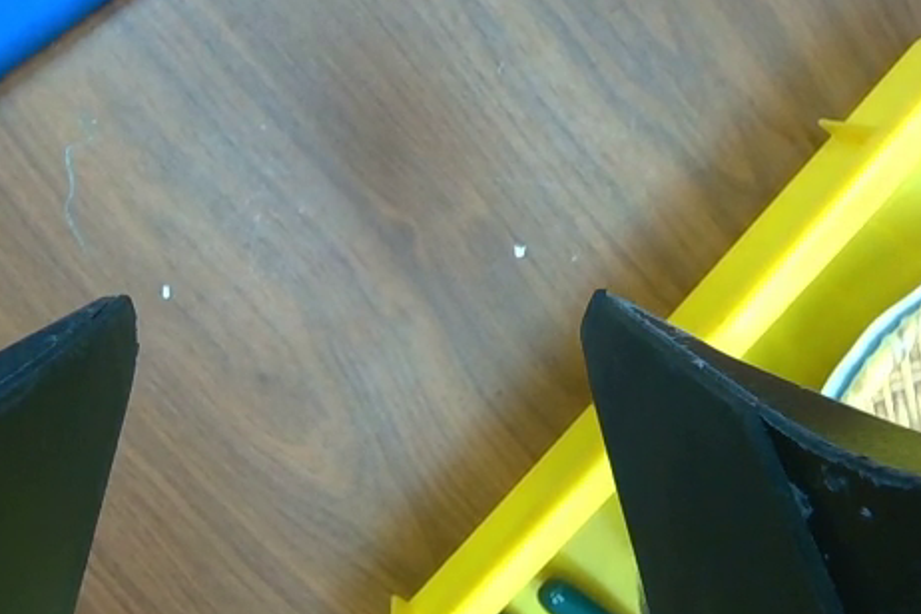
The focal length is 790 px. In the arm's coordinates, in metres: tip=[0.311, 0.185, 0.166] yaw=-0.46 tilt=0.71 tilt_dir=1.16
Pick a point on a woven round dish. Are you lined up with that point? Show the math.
Woven round dish: pixel (914, 369)
Going straight down, the gripper lands at: (380, 198)
Offset right in the image ~ 0.180 m
Offset up in the image ~ -0.052 m
Image right, in the arm's axes = (cos(yaw), sin(yaw)) = (cos(-0.46), sin(-0.46)) = (0.896, -0.444)
Image up, in the arm's axes = (-sin(yaw), cos(yaw)) = (0.444, 0.896)
Move = offset right * image right + offset up * image up = 0.180 * (0.896, -0.444) + (-0.052) * (0.444, 0.896) = (0.138, -0.127) m
New position = tip + move = (0.311, 0.185) + (0.138, -0.127) = (0.449, 0.058) m
Distance to move = sqrt(0.138**2 + (-0.127)**2) = 0.188 m
Lined up (within 0.02 m)? 0.188 >= 0.02, so no
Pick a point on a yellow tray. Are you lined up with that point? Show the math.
Yellow tray: pixel (900, 136)
Going straight down, the gripper lands at: (380, 198)
Offset right in the image ~ 0.153 m
Offset up in the image ~ 0.028 m
Image right, in the arm's axes = (cos(yaw), sin(yaw)) = (cos(-0.46), sin(-0.46)) = (0.896, -0.444)
Image up, in the arm's axes = (-sin(yaw), cos(yaw)) = (0.444, 0.896)
Move = offset right * image right + offset up * image up = 0.153 * (0.896, -0.444) + 0.028 * (0.444, 0.896) = (0.150, -0.043) m
New position = tip + move = (0.311, 0.185) + (0.150, -0.043) = (0.461, 0.142) m
Distance to move = sqrt(0.150**2 + (-0.043)**2) = 0.156 m
Lined up (within 0.02 m)? 0.156 >= 0.02, so no
